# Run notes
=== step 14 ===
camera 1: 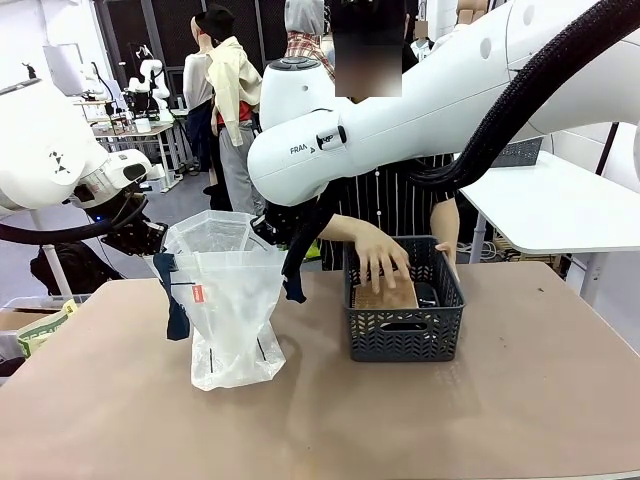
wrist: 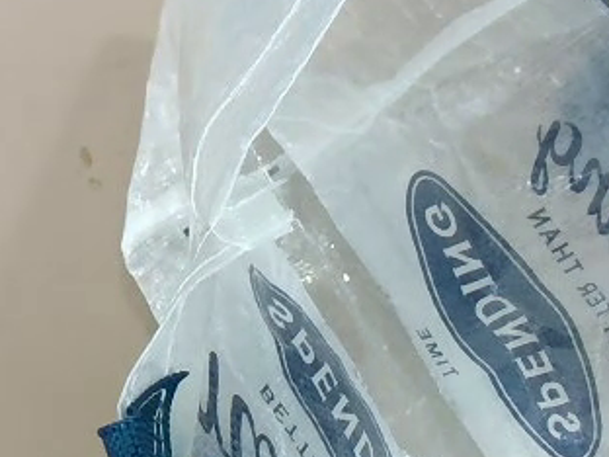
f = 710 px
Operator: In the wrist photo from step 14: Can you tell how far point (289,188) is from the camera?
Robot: ~34.0 centimeters.
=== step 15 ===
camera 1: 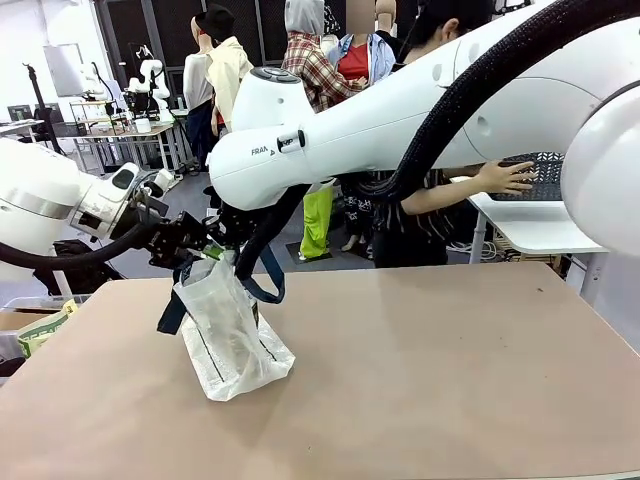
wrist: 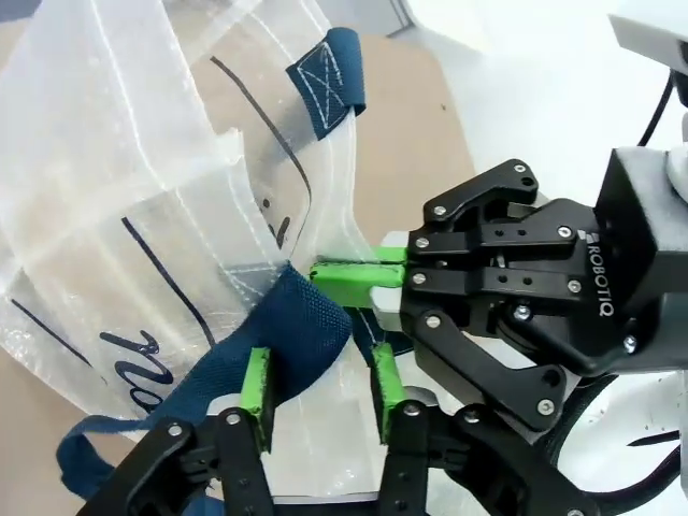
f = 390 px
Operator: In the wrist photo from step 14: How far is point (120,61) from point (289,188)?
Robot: ~10.9 centimeters.
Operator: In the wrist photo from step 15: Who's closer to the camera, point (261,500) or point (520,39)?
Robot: Point (261,500).
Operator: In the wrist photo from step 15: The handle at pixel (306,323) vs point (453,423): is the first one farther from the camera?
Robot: Yes.
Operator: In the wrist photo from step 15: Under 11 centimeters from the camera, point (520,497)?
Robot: Yes.
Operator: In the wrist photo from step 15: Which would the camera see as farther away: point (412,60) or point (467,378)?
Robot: Point (412,60).
